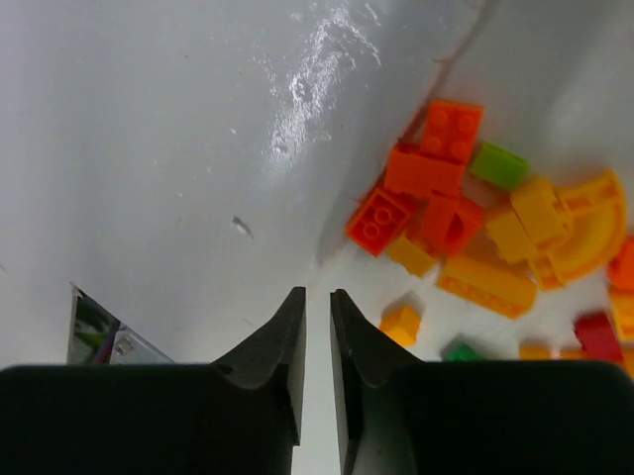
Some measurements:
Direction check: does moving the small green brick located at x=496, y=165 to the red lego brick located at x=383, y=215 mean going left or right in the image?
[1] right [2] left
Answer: 2
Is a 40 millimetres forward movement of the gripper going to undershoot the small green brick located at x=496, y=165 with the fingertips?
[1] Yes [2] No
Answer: 2
